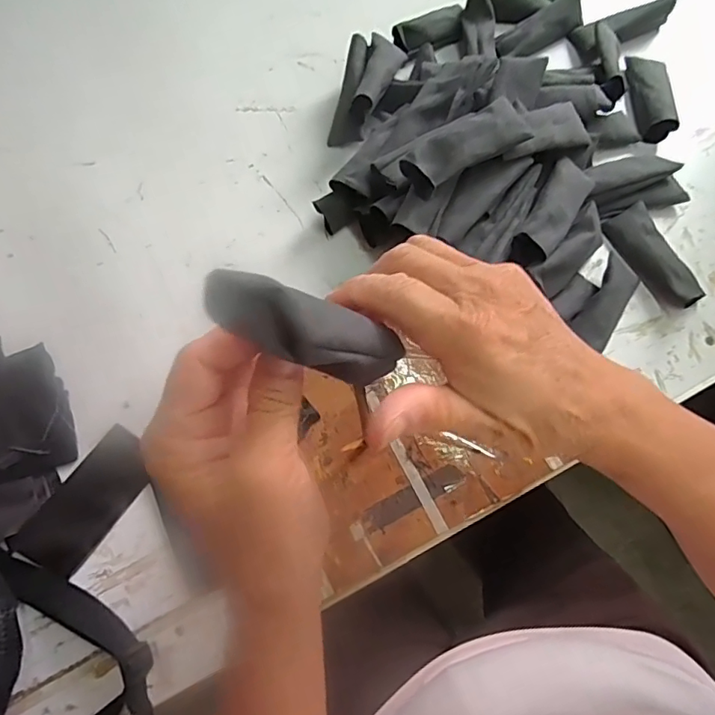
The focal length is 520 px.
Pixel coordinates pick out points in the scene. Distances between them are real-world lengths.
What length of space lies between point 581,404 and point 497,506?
0.219 metres

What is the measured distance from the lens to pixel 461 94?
0.480 metres

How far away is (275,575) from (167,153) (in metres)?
0.486

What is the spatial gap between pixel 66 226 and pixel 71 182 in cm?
5.5

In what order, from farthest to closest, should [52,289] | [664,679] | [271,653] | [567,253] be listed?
[52,289]
[567,253]
[664,679]
[271,653]

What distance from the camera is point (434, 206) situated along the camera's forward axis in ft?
1.311

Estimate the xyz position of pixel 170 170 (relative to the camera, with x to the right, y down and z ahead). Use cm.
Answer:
(-19.2, -19.1, 52.9)

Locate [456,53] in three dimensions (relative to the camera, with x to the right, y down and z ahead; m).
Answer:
(0.110, -0.338, 0.573)

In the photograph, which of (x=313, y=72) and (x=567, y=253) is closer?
(x=567, y=253)

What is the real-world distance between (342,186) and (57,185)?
0.298 metres

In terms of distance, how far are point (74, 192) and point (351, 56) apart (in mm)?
311

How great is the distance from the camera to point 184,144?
21.30 inches

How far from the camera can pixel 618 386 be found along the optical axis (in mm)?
218

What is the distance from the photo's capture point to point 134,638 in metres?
0.373

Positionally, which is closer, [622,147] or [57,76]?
[622,147]

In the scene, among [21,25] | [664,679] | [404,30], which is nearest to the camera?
[664,679]

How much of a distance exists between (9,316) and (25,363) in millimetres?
58

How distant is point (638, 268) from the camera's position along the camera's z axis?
1.542ft

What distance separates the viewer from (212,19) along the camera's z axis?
61.9 centimetres

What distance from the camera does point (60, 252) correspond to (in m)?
0.498

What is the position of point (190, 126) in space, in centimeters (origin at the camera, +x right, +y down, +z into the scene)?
(-17.8, -24.5, 54.9)

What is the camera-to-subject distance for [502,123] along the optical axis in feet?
1.316

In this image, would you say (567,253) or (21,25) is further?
(21,25)
